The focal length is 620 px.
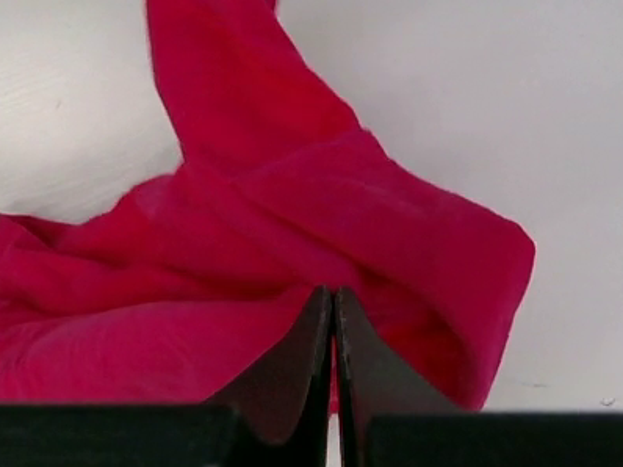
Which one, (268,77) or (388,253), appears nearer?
(388,253)

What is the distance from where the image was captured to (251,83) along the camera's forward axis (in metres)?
0.233

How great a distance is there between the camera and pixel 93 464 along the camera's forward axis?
3.2 cm

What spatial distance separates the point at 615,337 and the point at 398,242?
0.355 m

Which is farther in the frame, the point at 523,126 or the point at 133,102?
the point at 523,126

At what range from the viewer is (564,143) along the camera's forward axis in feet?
1.556

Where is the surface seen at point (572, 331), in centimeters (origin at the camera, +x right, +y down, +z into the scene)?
(20.0, 7.5, 46.2)

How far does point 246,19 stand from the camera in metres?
0.225

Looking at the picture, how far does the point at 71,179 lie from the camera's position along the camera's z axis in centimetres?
42.8

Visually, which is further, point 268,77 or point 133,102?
point 133,102

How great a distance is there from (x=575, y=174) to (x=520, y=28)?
0.124 meters

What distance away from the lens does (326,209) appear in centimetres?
21.3

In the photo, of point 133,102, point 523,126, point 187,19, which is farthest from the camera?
point 523,126

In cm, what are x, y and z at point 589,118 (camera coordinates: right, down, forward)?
(22.3, -9.2, 47.9)

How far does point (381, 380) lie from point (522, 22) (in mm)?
462

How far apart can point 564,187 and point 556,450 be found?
0.480 m

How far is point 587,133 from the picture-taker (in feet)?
1.566

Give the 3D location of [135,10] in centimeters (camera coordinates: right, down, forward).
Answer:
(-12.6, -16.1, 44.3)

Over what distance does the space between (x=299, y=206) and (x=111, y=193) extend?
248 mm

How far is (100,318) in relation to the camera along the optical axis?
0.321 metres

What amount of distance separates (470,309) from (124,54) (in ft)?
1.152

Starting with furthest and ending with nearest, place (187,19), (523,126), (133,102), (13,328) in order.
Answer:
(523,126) > (133,102) > (13,328) > (187,19)

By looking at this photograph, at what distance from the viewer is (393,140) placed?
457mm
